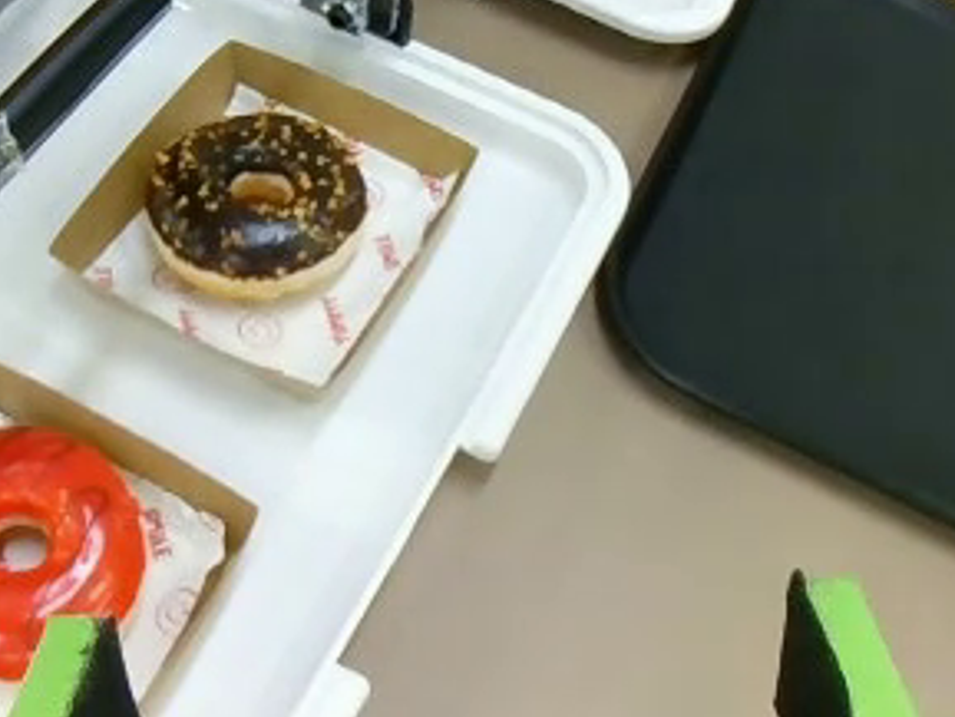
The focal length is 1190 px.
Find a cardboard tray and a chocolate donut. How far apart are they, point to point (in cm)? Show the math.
Cardboard tray: at (8, 388), depth: about 44.7 cm
Chocolate donut: at (256, 199), depth: about 50.2 cm
Gap across the image: about 12.0 cm
Depth gap = 50.2 - 44.7 = 5.5 cm
Total distance = sqrt(gap across the image^2 + depth gap^2) = sqrt(12.0^2 + 5.5^2) = 13.2 cm
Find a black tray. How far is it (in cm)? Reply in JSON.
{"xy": [874, 256], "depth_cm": 55.4}
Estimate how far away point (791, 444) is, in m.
0.493
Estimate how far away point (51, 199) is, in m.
0.522
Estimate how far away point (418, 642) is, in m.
0.434
